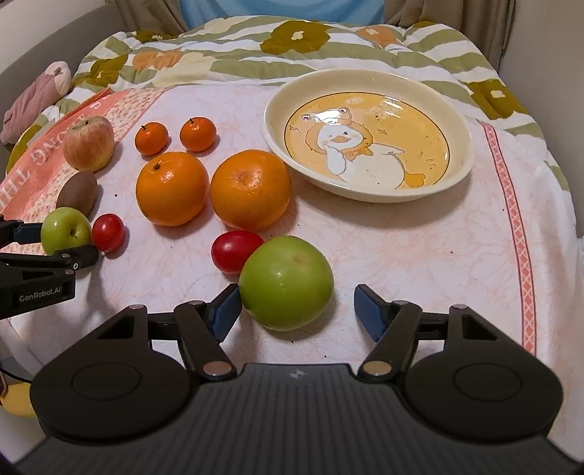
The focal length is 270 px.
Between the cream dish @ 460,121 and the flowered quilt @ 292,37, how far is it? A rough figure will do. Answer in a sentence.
Measured point to point, the flowered quilt @ 292,37 and the cream dish @ 460,121 are 0.80 m apart.
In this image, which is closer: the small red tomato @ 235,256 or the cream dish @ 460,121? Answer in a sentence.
Looking at the small red tomato @ 235,256 and the cream dish @ 460,121, what sits nearer the lens is the small red tomato.
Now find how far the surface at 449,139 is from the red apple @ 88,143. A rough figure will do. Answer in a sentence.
The 3D distance between the red apple @ 88,143 and the surface at 449,139 comes to 0.37 m.
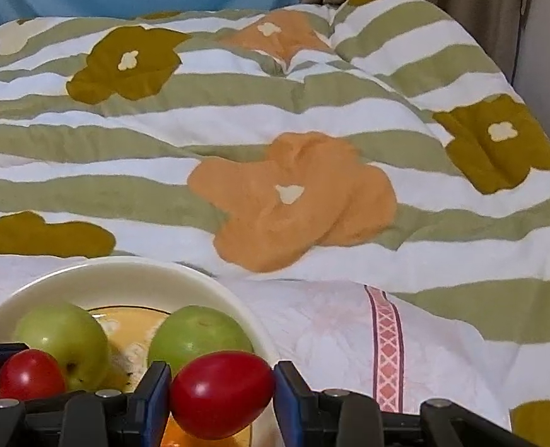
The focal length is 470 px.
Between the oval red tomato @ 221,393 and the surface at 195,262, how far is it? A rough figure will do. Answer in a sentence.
Measured point to point, the surface at 195,262 and the oval red tomato @ 221,393 are 0.43 m apart.
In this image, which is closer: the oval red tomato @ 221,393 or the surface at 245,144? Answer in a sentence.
Looking at the oval red tomato @ 221,393 and the surface at 245,144, what sits nearer the lens is the oval red tomato @ 221,393.
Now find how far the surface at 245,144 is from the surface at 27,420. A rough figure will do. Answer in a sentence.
The 3D distance between the surface at 27,420 and the surface at 245,144 comes to 0.63 m.
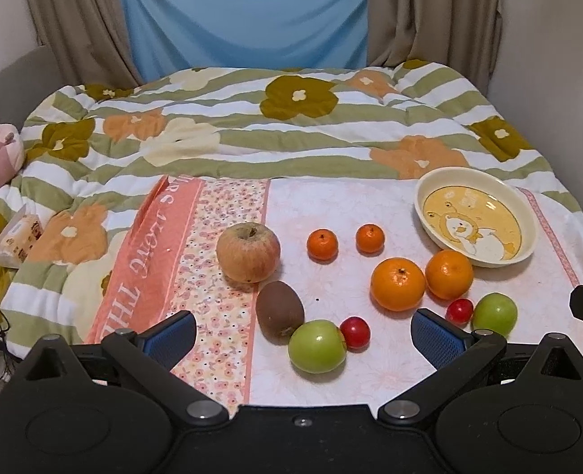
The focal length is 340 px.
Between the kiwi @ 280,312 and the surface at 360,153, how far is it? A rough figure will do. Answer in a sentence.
Measured point to point, the surface at 360,153 and the kiwi @ 280,312 are 0.64 m apart.
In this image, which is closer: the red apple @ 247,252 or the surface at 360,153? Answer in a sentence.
Looking at the red apple @ 247,252 and the surface at 360,153, what sits nearer the lens is the red apple @ 247,252.
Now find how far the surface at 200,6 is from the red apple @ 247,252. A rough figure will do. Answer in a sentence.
The 3D distance between the red apple @ 247,252 and the surface at 200,6 comes to 1.44 m.
